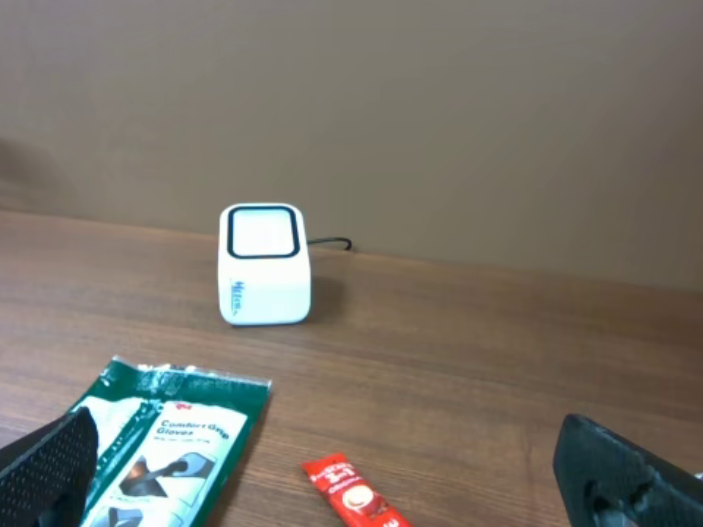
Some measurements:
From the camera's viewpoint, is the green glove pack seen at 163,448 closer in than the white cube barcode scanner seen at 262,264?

yep

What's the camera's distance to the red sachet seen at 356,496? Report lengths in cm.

around 28.6 cm

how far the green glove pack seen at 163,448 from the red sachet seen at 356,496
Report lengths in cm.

around 12.6 cm

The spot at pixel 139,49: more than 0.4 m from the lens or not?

yep

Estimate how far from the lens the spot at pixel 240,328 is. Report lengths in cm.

around 46.0 cm

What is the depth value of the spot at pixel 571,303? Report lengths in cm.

around 54.8 cm

